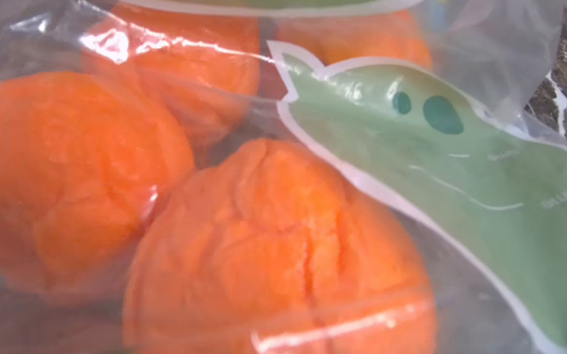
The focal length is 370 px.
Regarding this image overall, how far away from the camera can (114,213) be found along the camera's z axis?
9.7 cm

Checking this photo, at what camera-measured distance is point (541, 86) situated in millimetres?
270

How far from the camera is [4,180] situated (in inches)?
3.76

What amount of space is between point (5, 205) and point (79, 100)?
32 mm

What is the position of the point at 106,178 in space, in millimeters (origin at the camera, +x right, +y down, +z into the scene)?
(-46, 0, 96)

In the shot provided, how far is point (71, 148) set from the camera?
94 mm

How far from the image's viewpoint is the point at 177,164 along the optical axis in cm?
10.4

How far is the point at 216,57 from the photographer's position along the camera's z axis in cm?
11.6

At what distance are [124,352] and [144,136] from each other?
0.164ft

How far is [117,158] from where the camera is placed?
96 millimetres

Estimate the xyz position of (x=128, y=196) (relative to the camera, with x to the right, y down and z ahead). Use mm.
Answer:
(-41, 4, 97)

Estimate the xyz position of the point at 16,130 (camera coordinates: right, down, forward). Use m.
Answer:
(-0.070, -0.012, 0.094)

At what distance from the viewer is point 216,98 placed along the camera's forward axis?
118 mm

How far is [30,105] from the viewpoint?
9.6 cm
